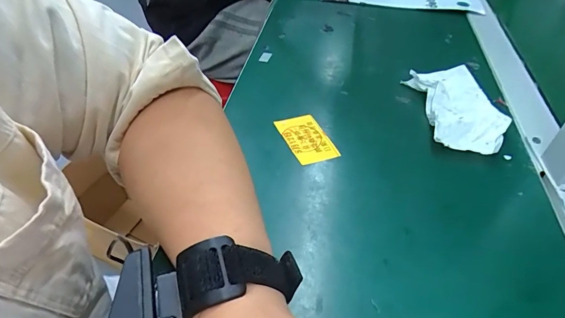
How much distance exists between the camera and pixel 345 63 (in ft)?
1.641

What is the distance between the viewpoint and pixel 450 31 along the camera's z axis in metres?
0.525

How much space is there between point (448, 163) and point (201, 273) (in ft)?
0.811

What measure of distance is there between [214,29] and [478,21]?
493 millimetres

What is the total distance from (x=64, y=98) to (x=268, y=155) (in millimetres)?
165

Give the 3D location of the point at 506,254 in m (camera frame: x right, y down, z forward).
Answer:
(0.166, 0.071, 0.274)

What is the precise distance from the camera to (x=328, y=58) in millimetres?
517

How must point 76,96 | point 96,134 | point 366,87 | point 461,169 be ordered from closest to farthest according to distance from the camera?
point 76,96
point 96,134
point 461,169
point 366,87

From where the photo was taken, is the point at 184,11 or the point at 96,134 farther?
the point at 184,11

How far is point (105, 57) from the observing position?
251mm

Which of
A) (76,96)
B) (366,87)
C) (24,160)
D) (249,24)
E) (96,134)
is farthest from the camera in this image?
(249,24)

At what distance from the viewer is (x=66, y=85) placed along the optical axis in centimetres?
23.7

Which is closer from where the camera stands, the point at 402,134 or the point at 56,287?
the point at 56,287

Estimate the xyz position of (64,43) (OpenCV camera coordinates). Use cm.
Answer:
(-13.7, -7.3, 23.3)

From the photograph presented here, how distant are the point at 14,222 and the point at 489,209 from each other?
327 millimetres

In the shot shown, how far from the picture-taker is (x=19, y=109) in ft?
0.701

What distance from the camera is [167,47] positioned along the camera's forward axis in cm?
26.3

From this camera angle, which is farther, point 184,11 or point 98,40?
point 184,11

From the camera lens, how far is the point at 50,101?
226mm

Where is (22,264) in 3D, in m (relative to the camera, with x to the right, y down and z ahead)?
(-0.128, 0.052, 0.182)

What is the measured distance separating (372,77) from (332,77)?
6.9cm

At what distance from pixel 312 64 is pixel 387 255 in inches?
12.79

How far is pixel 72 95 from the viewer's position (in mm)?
240
